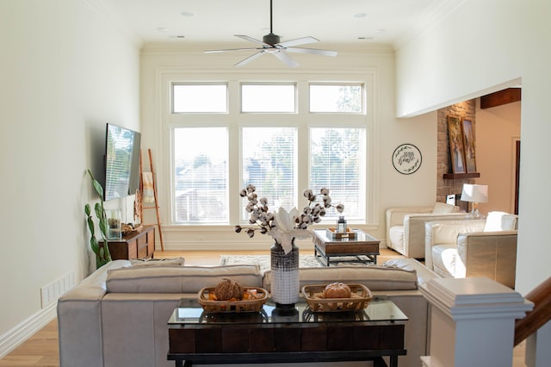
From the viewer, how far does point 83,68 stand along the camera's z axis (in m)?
4.64

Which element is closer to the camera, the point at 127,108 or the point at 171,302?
the point at 171,302

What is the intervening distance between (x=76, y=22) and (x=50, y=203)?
80.9 inches

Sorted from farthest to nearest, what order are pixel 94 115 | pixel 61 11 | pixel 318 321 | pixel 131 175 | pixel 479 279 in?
pixel 131 175
pixel 94 115
pixel 61 11
pixel 318 321
pixel 479 279

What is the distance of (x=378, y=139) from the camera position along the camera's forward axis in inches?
283

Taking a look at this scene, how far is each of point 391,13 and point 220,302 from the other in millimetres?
4919

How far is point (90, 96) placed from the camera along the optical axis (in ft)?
15.8

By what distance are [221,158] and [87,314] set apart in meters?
5.00

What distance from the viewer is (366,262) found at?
5465 millimetres

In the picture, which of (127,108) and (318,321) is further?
(127,108)

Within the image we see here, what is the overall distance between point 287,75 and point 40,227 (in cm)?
461

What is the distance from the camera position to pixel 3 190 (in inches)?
125

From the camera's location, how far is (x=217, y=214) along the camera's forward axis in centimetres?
719

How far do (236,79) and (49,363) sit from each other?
5.15 meters

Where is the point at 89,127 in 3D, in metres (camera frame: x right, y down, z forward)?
(-2.16, -0.64, 4.76)

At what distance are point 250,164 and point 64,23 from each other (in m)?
3.64

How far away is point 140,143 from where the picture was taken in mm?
6879

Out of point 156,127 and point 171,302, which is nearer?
point 171,302

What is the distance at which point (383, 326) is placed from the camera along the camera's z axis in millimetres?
1923

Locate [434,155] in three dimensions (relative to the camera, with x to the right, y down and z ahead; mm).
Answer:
(2827, -498, 7293)

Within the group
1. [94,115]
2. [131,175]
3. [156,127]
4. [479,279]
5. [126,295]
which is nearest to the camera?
[479,279]

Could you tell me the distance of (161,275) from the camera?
2361 mm

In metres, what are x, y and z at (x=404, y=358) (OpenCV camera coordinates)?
(0.74, 1.01, 2.37)
